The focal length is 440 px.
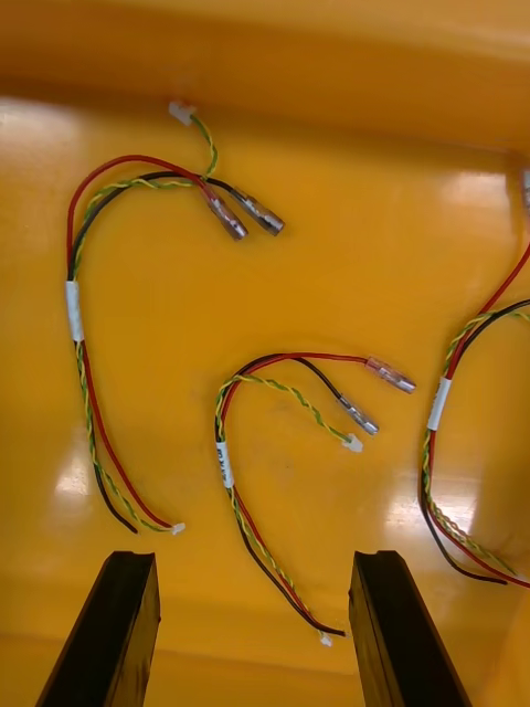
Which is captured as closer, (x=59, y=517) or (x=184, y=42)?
(x=184, y=42)

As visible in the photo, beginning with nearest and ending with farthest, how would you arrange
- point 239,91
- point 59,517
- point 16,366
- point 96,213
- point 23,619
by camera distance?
1. point 239,91
2. point 96,213
3. point 16,366
4. point 59,517
5. point 23,619

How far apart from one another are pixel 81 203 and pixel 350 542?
188mm

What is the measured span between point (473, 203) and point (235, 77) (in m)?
0.10

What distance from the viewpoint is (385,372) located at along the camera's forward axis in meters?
0.17

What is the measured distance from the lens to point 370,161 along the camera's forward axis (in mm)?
153

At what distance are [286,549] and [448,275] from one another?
14.4 cm

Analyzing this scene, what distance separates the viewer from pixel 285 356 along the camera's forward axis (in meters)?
0.17

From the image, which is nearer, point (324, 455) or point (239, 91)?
point (239, 91)

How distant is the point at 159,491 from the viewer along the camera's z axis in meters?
0.20

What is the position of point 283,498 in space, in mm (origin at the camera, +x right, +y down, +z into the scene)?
(13, 67, 200)

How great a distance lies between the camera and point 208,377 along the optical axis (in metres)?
0.18

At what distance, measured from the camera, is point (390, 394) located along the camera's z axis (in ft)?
0.60

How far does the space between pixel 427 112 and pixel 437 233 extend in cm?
4.7

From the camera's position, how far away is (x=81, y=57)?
0.12m

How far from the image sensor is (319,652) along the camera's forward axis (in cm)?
23.0

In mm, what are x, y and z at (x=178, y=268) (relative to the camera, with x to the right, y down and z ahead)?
(-29, -32, 166)

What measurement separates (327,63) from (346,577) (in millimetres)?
213

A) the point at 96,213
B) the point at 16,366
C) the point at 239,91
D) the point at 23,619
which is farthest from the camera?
the point at 23,619

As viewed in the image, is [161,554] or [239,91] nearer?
[239,91]

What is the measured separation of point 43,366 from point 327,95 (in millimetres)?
146

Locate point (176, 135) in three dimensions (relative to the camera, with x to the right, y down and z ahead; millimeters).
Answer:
(-28, -76, 152)

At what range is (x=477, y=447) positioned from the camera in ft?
0.62
